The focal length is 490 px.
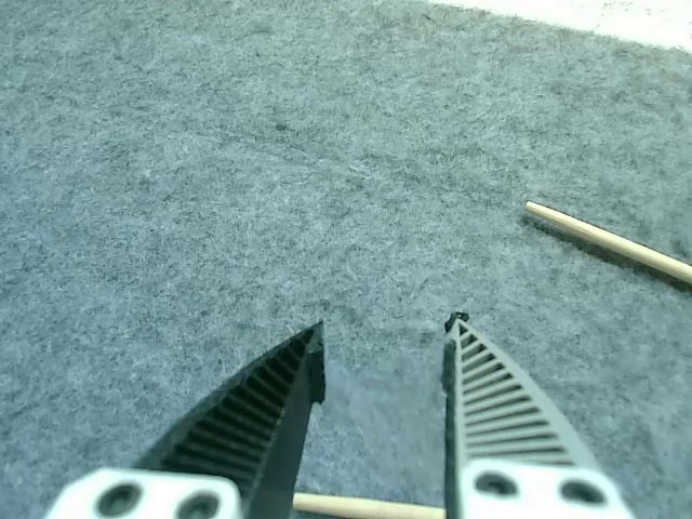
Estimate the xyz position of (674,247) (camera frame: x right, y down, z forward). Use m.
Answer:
(0.118, -0.004, 0.176)

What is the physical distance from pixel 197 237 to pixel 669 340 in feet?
0.573

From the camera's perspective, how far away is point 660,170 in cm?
19.0

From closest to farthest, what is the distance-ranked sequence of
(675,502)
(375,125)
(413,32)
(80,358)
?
1. (675,502)
2. (80,358)
3. (375,125)
4. (413,32)

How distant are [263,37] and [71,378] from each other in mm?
176

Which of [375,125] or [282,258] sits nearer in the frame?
[282,258]

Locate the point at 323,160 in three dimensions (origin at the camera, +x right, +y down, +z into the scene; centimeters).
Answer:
(-0.9, -4.2, 20.7)

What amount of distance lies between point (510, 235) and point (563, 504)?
129 mm

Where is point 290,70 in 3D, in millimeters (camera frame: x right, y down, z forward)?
(-26, -88, 231)

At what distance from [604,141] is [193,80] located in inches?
7.28

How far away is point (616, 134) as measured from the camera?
0.198 meters

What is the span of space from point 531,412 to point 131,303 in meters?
0.153

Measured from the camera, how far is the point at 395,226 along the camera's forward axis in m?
0.190

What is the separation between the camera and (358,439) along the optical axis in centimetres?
15.9

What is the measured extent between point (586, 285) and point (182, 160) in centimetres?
17.0

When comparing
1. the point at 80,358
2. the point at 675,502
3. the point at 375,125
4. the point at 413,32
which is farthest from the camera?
the point at 413,32

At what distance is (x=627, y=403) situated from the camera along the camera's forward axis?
15.5 centimetres

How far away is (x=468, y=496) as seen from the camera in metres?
0.069

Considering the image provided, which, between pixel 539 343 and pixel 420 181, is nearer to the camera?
pixel 539 343

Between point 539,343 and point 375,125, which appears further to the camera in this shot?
point 375,125

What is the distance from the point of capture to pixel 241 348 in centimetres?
17.6

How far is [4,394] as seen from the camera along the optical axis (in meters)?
0.177

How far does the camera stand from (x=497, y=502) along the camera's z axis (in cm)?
6.8
